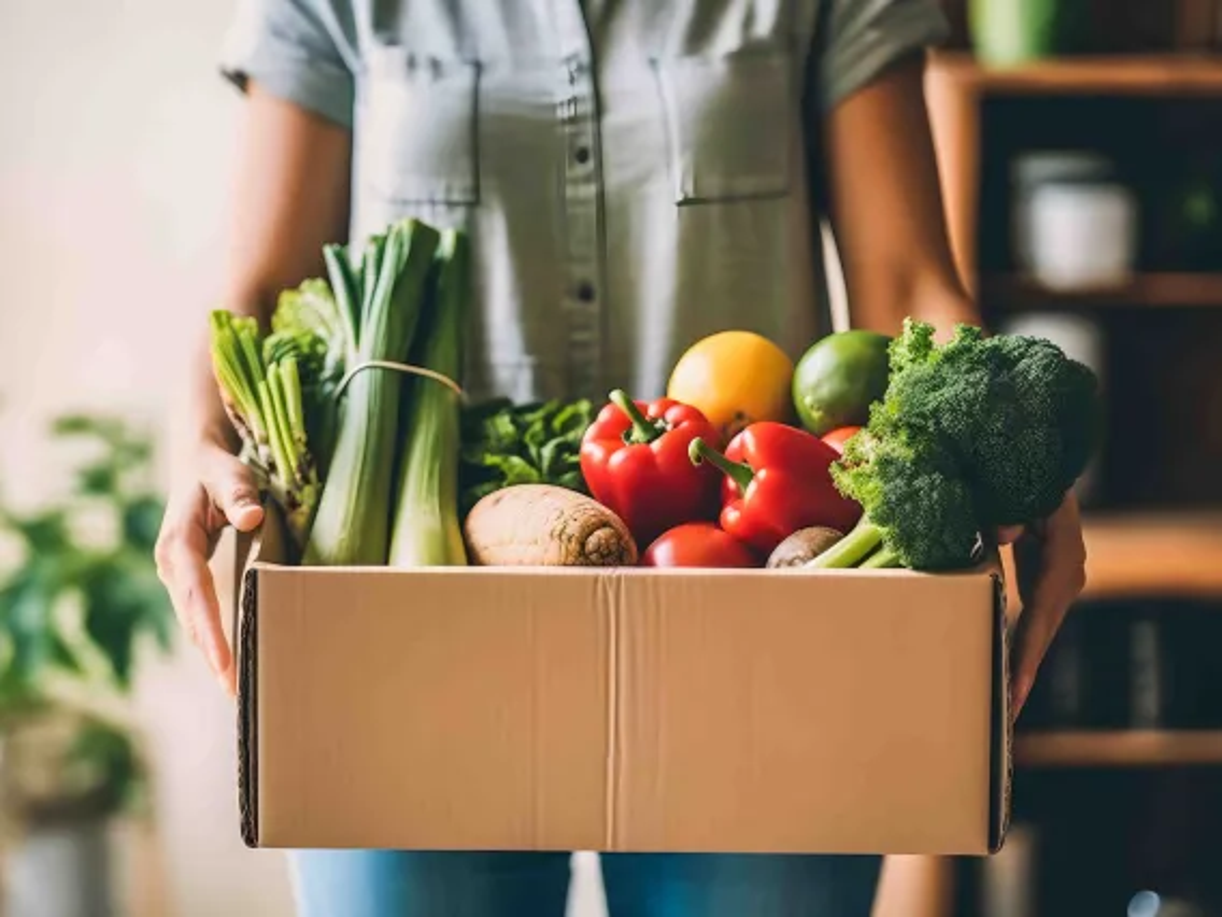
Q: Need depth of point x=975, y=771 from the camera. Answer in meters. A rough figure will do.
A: Approx. 1.3 m
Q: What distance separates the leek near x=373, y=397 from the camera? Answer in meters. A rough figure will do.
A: Approx. 1.5 m
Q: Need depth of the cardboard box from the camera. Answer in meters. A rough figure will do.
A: Approx. 1.3 m
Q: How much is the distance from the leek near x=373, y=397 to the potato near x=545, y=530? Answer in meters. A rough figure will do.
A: Approx. 0.2 m
